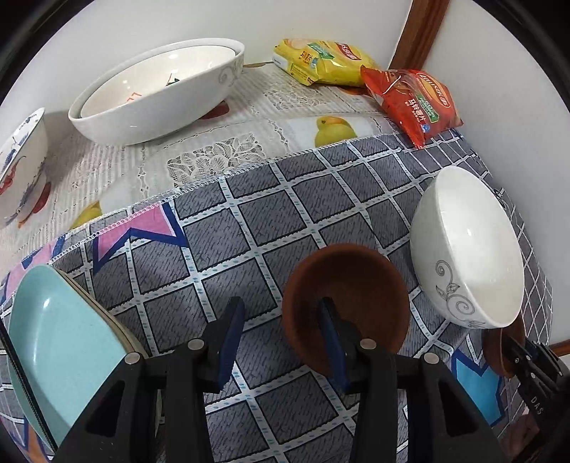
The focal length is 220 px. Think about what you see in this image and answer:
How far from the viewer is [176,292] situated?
0.124 metres

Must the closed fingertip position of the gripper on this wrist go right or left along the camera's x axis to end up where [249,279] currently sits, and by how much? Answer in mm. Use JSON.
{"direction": "left", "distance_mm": 20}

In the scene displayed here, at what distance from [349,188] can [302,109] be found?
0.122 m

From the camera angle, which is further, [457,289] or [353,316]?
[353,316]

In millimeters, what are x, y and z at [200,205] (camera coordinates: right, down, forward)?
(-58, -30, 146)

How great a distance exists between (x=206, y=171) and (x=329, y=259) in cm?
11.6

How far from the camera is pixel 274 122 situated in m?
0.185

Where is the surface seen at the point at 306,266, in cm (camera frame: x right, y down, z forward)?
(1.2, 0.9, 10.9)

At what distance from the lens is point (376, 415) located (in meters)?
0.043

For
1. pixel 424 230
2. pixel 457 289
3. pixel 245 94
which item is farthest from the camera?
pixel 245 94

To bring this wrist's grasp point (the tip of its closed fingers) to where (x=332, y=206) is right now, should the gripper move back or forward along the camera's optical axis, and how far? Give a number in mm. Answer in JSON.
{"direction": "forward", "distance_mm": 27}

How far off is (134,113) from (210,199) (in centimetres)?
9.4

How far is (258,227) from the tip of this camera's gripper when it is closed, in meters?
0.053

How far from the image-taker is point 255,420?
0.097 metres

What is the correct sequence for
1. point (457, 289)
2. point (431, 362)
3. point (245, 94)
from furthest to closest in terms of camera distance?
point (245, 94) → point (457, 289) → point (431, 362)

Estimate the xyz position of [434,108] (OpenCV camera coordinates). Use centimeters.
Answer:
(19.6, -18.0, 18.7)

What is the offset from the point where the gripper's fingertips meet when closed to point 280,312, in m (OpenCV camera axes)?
(-0.001, 0.004, -0.003)

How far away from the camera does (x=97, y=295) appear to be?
0.112 m

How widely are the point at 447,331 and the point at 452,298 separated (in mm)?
59

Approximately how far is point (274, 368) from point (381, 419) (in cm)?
8.3

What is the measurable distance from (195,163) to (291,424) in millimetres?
196

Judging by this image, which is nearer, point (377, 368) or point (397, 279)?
point (377, 368)

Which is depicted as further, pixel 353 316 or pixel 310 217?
pixel 310 217

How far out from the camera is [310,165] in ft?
0.558

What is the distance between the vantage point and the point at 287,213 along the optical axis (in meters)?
0.152

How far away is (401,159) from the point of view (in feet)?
0.618

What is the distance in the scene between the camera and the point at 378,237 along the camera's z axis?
15.3 centimetres
